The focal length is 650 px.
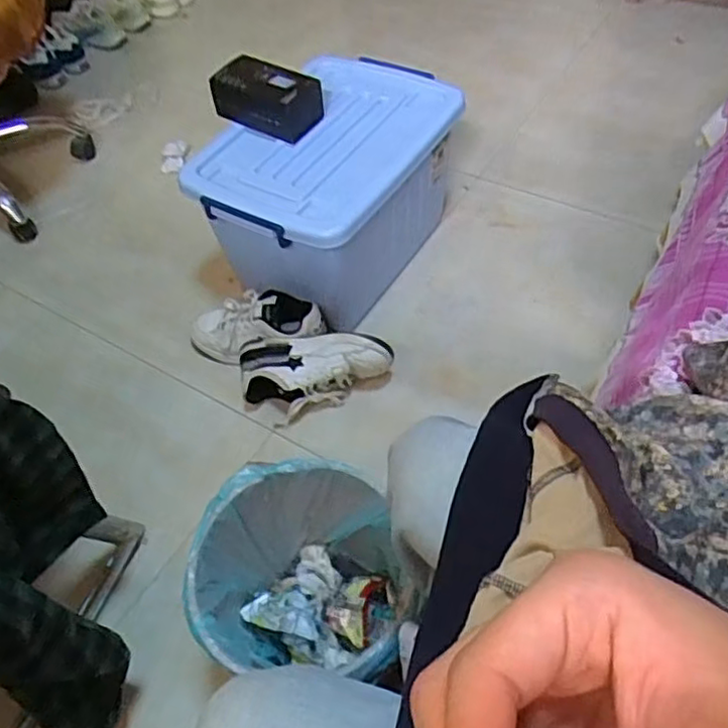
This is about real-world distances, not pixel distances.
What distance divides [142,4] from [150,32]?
74 millimetres

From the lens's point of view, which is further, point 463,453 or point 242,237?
point 242,237

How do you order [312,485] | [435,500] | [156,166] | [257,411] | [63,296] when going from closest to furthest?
1. [435,500]
2. [312,485]
3. [257,411]
4. [63,296]
5. [156,166]

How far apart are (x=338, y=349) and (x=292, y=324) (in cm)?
12.7

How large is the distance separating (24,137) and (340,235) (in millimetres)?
949

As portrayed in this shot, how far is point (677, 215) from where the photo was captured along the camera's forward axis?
1.087m

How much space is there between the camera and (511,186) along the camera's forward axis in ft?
4.934

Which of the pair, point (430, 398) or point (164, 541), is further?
point (430, 398)

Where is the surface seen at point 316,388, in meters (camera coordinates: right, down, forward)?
(-0.083, 0.043, 1.121)

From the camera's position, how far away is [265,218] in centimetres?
102.4

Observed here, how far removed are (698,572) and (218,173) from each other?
943 millimetres

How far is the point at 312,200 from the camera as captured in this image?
106.5 cm

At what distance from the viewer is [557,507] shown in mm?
422

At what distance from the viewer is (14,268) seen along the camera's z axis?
55.07 inches

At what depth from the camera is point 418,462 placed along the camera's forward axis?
0.498m

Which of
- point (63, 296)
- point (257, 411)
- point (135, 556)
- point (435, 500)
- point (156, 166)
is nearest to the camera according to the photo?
point (435, 500)

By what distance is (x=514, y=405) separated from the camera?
634 millimetres

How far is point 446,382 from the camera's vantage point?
1.196 m

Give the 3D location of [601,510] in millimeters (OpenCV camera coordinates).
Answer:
(150, 93, 411)

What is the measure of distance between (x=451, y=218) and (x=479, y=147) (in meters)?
0.262

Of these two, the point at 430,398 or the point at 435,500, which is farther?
the point at 430,398

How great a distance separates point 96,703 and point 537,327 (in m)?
0.956

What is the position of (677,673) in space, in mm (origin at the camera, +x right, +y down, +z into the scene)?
(73, 72, 151)
